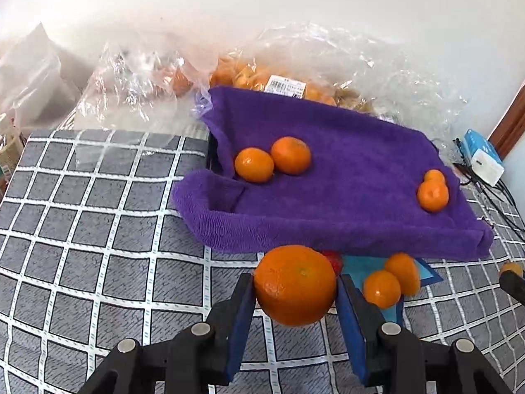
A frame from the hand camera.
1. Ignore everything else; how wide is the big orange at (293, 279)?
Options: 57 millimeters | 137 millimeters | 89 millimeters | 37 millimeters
37 millimeters
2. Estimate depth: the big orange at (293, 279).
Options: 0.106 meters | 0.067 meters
0.106 meters
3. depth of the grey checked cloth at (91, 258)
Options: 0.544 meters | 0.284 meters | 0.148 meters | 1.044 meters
0.148 meters
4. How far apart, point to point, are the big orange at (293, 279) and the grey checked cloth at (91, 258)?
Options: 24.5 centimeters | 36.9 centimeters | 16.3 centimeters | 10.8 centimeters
16.3 centimeters
